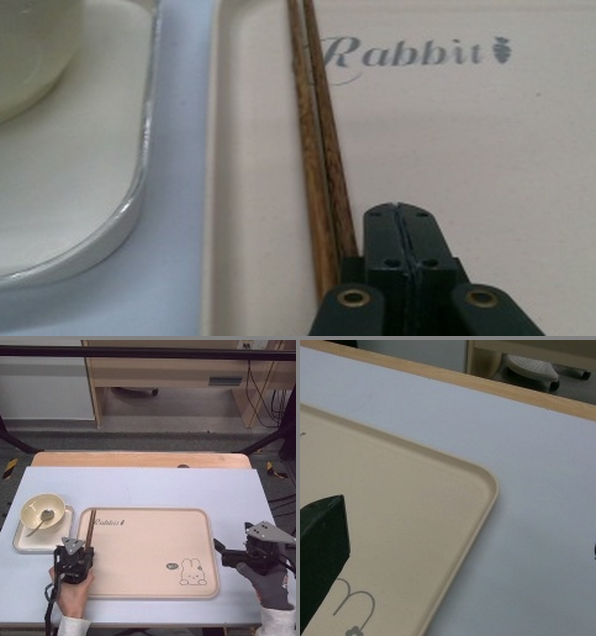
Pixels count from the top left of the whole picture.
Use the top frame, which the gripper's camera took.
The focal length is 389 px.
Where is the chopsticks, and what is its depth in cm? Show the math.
Position in the image: (322, 135)
Edges: (302, 150), (338, 146)
Span in the image = √((338 − 302)² + (150 − 146)²) = 36 px
Actual span ≈ 1.2 cm
Depth = focal length × actual span / span in the image = 389 × 1.2 / 36 = 13.0 cm
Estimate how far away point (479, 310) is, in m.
0.07
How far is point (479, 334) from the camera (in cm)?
6.0
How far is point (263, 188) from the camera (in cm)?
12.5
